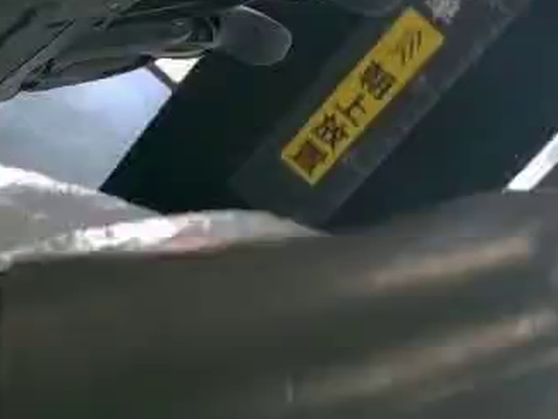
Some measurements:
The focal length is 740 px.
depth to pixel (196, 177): 37.5 cm
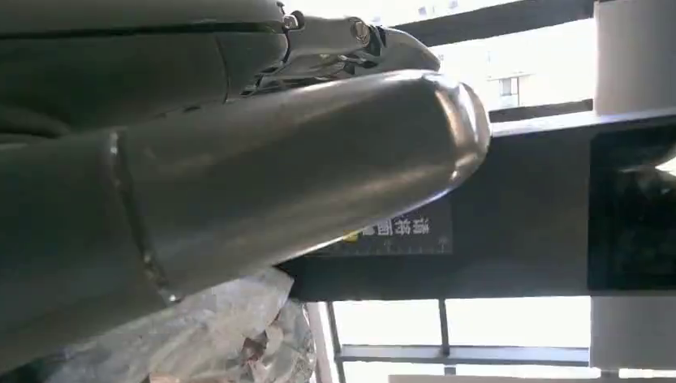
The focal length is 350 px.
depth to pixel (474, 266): 29.5 cm
